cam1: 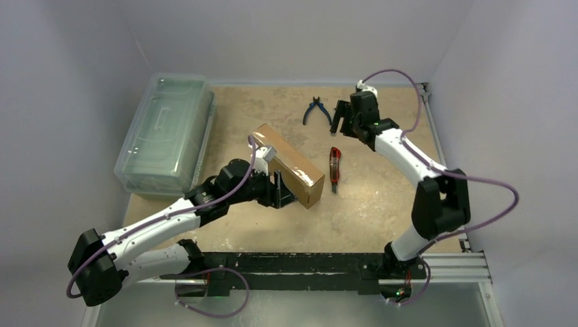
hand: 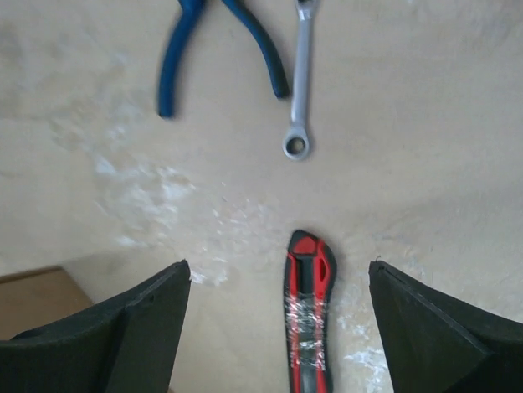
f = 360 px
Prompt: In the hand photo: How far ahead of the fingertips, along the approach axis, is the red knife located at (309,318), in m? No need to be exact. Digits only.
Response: 0.04

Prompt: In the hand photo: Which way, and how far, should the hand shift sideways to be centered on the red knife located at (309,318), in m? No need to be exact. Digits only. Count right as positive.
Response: 0.02

